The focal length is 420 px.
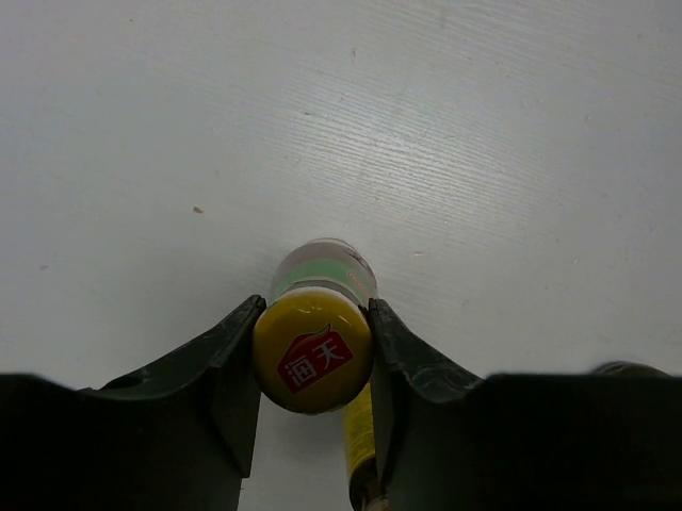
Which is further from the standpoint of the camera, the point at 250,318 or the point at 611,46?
the point at 611,46

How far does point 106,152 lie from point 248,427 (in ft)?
0.842

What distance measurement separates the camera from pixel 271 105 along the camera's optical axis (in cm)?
28.7

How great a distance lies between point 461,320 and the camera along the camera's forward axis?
0.295 meters

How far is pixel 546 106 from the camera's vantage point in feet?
0.929

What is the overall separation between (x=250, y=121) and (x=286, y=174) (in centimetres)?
4.3

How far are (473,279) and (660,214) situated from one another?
0.136 meters

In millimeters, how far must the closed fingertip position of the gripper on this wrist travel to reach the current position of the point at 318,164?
162

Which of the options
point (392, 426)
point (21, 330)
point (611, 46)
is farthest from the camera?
point (21, 330)

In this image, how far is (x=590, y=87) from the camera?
28.2 centimetres

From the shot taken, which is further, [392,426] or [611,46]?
[611,46]

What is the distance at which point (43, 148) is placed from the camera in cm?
29.2

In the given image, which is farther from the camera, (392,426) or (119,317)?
(119,317)

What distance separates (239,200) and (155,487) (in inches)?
9.65

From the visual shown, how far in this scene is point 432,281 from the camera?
11.54 inches

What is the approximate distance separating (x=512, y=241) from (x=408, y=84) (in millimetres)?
129

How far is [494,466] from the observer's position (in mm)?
35

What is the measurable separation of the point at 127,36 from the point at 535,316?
34.5 centimetres

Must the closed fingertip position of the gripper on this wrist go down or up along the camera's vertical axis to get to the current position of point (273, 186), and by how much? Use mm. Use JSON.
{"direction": "up", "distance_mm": 67}

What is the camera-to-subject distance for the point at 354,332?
10.6 centimetres

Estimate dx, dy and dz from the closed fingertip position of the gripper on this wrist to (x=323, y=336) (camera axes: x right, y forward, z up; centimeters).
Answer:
(0.3, -4.4, -0.3)

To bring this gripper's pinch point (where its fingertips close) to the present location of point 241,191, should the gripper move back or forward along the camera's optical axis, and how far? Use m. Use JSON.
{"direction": "forward", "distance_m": 0.142}

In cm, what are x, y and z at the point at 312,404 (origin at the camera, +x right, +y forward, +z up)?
(-0.5, 10.8, -3.7)

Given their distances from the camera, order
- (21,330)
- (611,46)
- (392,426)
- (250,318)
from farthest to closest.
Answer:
(21,330) > (611,46) > (250,318) > (392,426)

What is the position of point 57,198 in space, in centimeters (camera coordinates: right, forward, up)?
(-19.6, 29.4, 4.3)

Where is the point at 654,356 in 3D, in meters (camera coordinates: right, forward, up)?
(0.229, 0.294, -0.069)

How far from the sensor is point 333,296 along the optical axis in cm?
10.8
